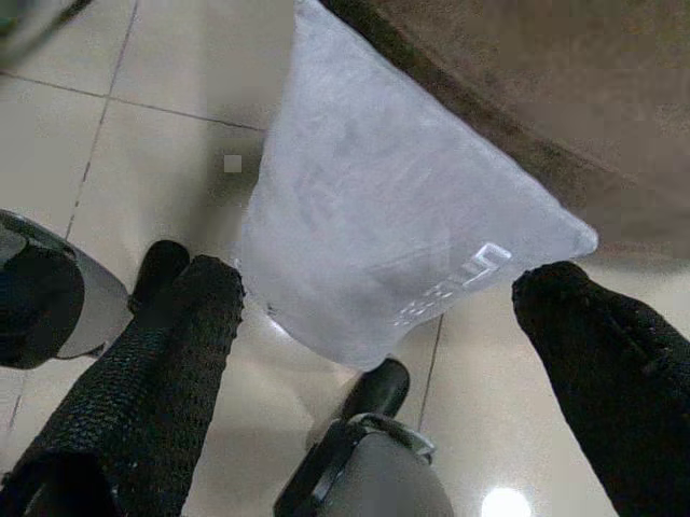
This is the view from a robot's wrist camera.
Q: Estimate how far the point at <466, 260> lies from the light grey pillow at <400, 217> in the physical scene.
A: around 0.063 m
